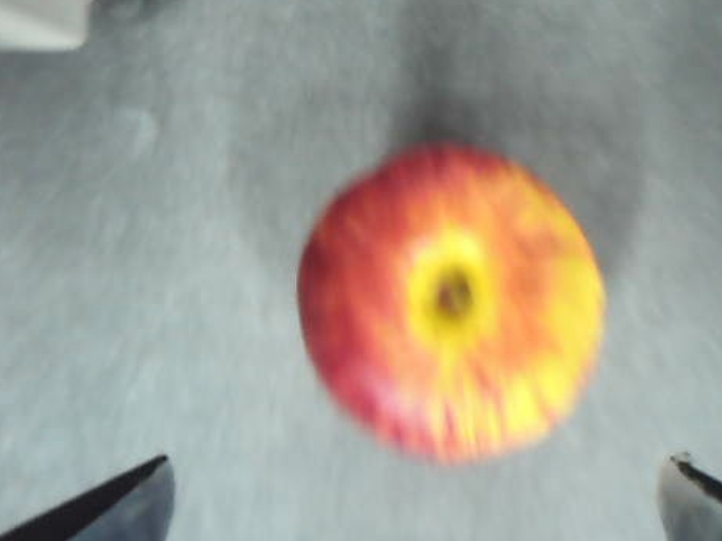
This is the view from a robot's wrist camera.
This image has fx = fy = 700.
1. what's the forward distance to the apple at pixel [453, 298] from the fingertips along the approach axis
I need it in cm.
about 3.2 centimetres
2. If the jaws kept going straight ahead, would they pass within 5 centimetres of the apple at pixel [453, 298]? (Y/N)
Y
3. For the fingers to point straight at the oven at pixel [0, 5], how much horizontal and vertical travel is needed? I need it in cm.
9.9 centimetres left, 8.6 centimetres up
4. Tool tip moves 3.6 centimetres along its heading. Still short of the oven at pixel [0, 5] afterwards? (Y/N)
Y
